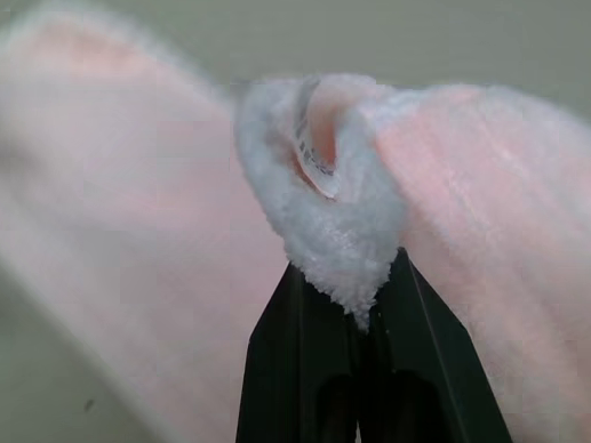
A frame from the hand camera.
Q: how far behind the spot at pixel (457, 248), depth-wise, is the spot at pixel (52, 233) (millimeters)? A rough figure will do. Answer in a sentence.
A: My estimate is 83 millimeters.
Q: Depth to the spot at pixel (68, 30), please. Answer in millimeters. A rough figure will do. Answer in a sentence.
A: The depth is 263 millimeters.
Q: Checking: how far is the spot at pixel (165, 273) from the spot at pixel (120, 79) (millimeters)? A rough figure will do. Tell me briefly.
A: Straight line: 126 millimeters.
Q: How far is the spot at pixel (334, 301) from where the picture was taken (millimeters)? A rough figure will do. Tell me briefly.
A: Close to 65 millimeters.
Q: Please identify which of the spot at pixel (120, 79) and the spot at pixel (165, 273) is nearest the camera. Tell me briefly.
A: Closer: the spot at pixel (165, 273)
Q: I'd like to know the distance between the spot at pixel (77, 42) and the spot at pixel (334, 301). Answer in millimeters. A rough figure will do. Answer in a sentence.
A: The distance is about 258 millimeters.
